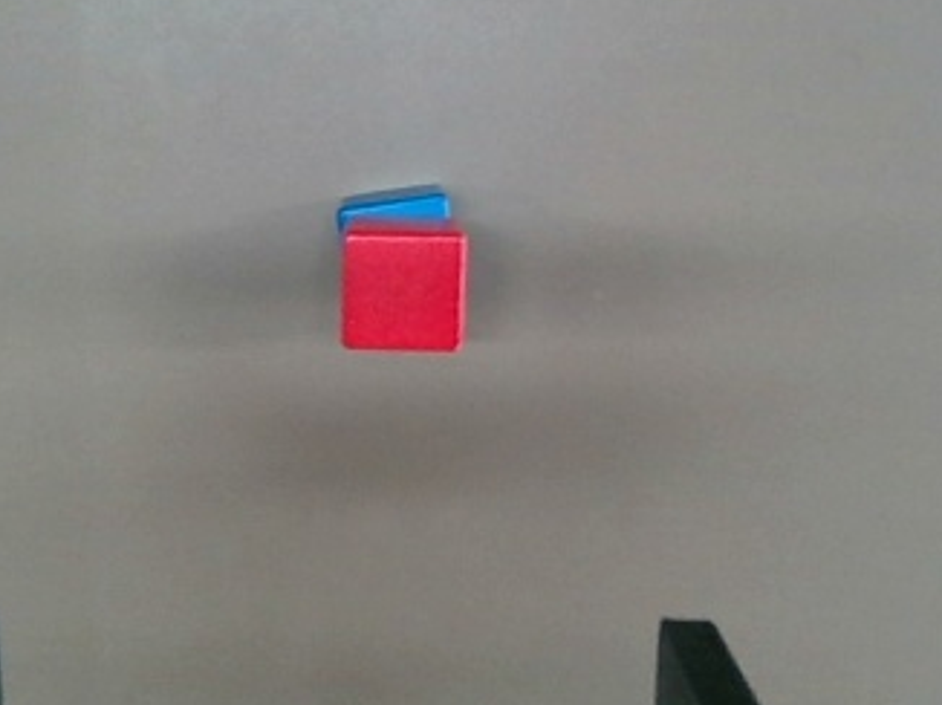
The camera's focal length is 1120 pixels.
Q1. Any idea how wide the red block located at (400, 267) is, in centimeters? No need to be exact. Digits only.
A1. 5

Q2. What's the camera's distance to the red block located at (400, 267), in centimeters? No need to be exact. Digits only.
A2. 45

